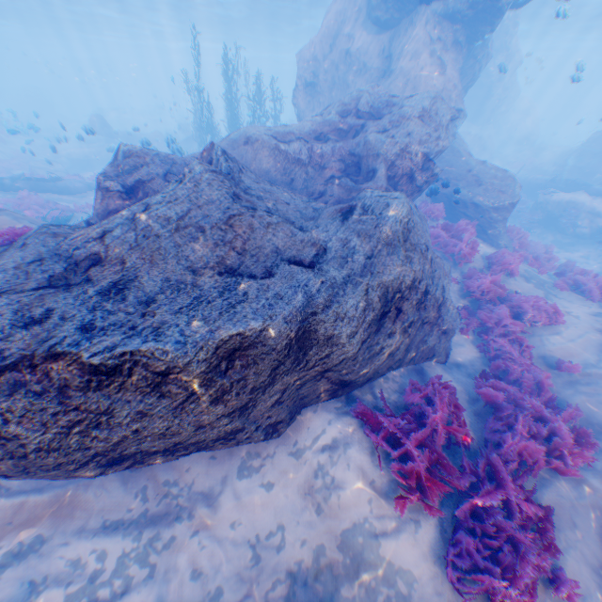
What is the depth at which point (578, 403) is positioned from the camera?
6.73m

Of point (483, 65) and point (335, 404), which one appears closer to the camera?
point (335, 404)

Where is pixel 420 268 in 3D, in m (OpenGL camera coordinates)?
(2.20, 0.60, -5.52)

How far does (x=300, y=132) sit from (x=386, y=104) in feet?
11.8

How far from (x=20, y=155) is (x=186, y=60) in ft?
221

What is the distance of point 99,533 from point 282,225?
5.23m

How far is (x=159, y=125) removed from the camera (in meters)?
48.3

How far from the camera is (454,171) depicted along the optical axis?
44.2 feet

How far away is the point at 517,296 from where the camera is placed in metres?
8.77

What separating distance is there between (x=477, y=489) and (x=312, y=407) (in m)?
2.71

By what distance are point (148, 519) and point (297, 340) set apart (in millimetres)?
3415

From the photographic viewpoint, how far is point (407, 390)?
5531 millimetres

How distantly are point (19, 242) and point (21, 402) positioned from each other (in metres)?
2.97

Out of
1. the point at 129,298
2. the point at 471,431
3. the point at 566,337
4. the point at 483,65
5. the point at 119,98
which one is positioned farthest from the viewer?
the point at 119,98

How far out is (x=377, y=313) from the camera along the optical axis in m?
4.79

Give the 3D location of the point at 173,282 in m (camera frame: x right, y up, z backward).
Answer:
(-1.68, 0.24, -3.98)

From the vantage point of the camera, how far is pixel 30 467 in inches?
136

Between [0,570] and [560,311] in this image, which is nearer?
[0,570]

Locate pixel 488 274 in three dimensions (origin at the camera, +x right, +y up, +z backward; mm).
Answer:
(5869, 838, -9414)

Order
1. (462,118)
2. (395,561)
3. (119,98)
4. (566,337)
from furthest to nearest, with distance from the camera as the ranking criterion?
(119,98) → (462,118) → (566,337) → (395,561)

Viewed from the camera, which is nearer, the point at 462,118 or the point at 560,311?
the point at 560,311

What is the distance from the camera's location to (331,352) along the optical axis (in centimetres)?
433

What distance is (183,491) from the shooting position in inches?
185
